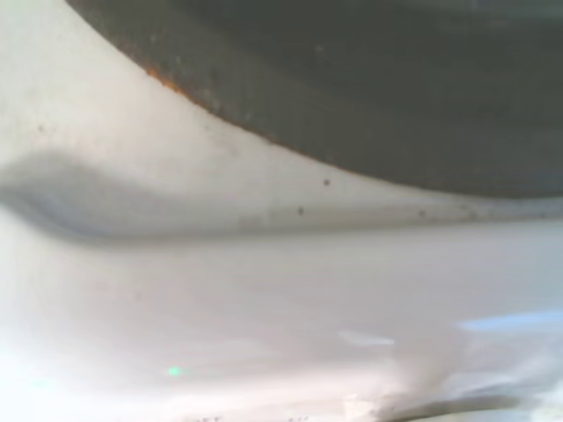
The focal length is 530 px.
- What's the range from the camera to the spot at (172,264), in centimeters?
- 9.4 cm
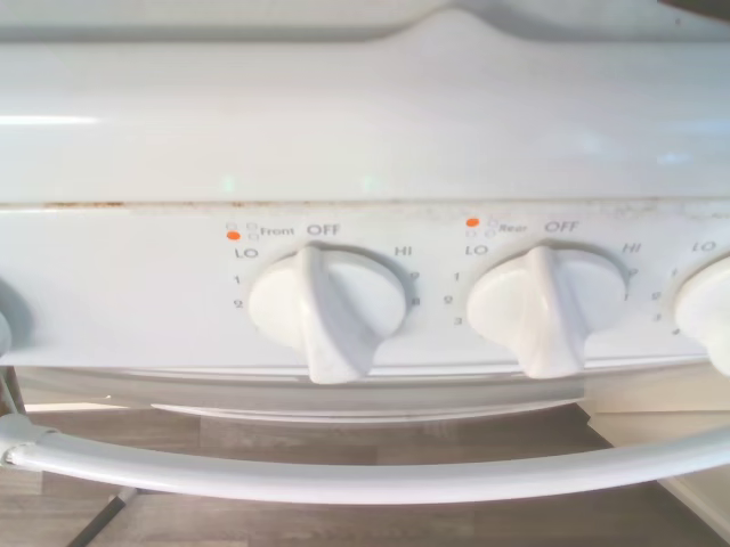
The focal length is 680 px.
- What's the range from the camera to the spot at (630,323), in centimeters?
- 24.4 cm
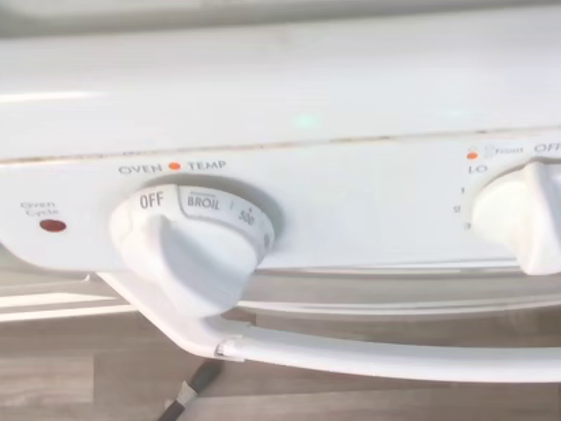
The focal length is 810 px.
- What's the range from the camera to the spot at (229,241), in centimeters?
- 30.3 cm
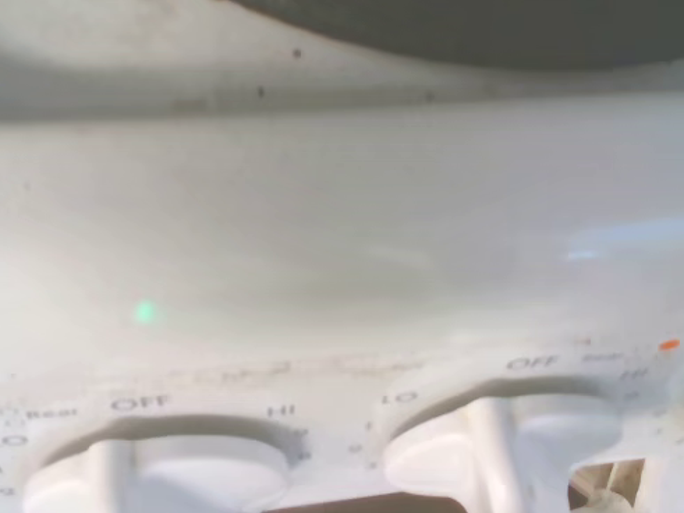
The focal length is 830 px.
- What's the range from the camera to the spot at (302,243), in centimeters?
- 11.8 cm
